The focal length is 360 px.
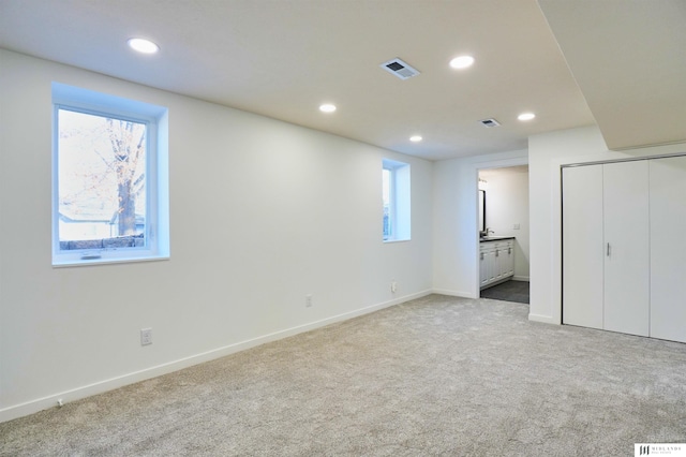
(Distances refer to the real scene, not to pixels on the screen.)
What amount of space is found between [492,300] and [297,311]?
330cm

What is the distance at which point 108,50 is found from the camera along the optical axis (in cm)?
230

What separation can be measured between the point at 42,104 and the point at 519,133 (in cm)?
465

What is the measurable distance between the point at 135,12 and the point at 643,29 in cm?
242

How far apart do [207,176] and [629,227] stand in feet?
14.6

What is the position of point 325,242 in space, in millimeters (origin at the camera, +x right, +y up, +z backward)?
(-216, -177, -4391)

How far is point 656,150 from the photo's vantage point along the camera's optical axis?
3.76 metres

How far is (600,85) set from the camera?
2.15 metres

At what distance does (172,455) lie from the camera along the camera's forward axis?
1.90 metres

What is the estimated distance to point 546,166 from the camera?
445 centimetres

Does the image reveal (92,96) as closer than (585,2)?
No

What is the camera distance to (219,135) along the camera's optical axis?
3.36 m

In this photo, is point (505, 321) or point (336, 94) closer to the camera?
point (336, 94)

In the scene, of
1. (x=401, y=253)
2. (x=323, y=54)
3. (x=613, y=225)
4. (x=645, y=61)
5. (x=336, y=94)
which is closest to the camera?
(x=645, y=61)

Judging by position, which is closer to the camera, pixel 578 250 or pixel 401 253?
pixel 578 250

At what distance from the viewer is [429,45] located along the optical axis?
2227mm

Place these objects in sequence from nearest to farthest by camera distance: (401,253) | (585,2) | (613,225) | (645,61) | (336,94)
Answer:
(585,2) < (645,61) < (336,94) < (613,225) < (401,253)

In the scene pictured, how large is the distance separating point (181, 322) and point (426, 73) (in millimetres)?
2827

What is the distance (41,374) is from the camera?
7.86ft

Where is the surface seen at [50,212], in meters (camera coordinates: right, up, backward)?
(-2.01, 0.11, -2.46)

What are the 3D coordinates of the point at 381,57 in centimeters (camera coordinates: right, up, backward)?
(25, 114, -240)

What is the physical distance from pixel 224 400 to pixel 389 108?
2.84 meters

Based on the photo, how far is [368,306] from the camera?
16.3 ft
